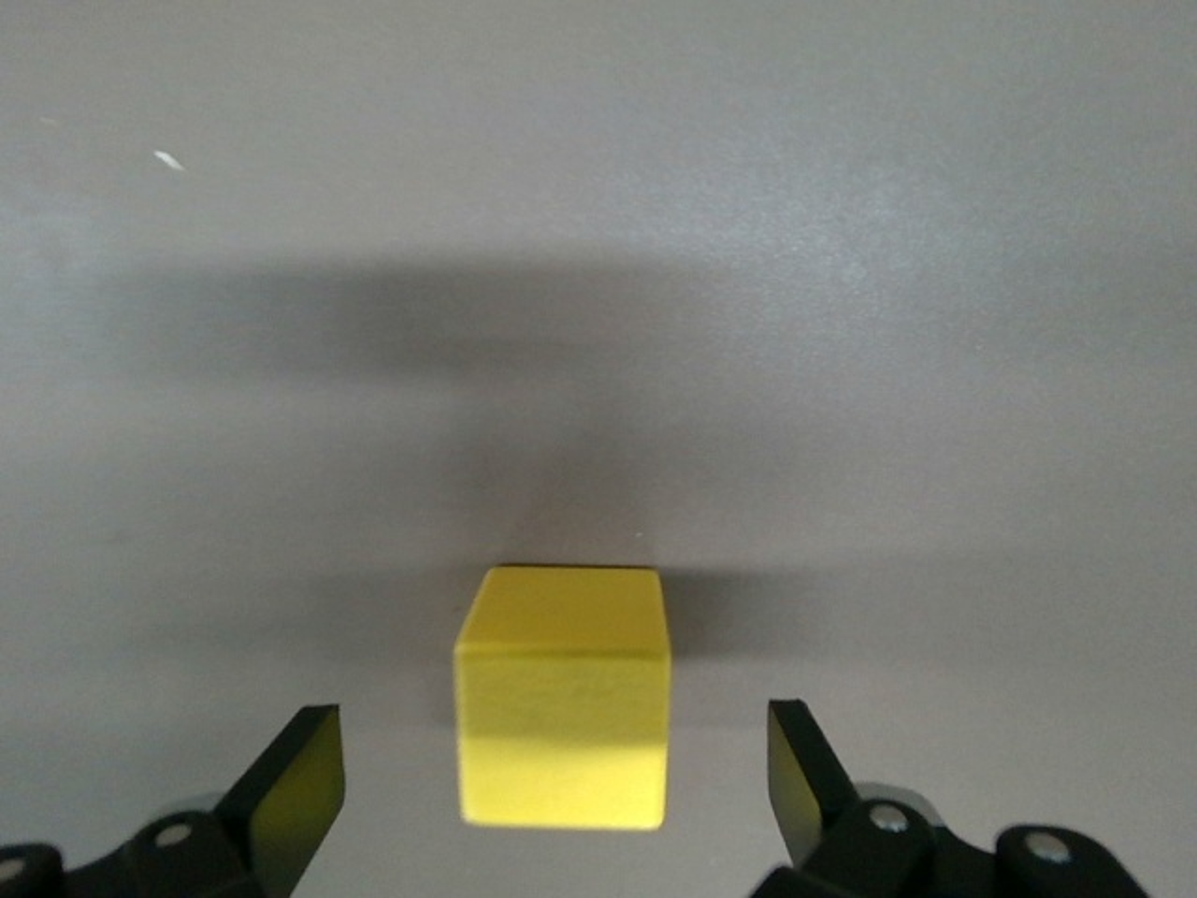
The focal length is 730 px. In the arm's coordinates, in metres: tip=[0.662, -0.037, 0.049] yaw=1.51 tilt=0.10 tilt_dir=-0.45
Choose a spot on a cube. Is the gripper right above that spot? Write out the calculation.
Cube: at (562, 696)
Where the gripper would land: (557, 703)
Error right in the picture ≈ 0.001 m
Error up in the picture ≈ 0.001 m
Picture right, in the arm's axes = (cos(yaw), sin(yaw)) = (cos(1.51), sin(1.51)) = (0.061, 0.998)
Picture up, in the arm's axes = (-sin(yaw), cos(yaw)) = (-0.998, 0.061)
Move = error right × picture right + error up × picture up = 0.001 × (0.061, 0.998) + 0.001 × (-0.998, 0.061) = (-0.001, 0.001) m
Target = tip + move = (0.662, -0.037) + (-0.001, 0.001) = (0.661, -0.036) m
Distance to move = √((-0.001)² + 0.001²) = 0.001 m
Lined up (within 0.02 m)? 0.001 < 0.02, so yes
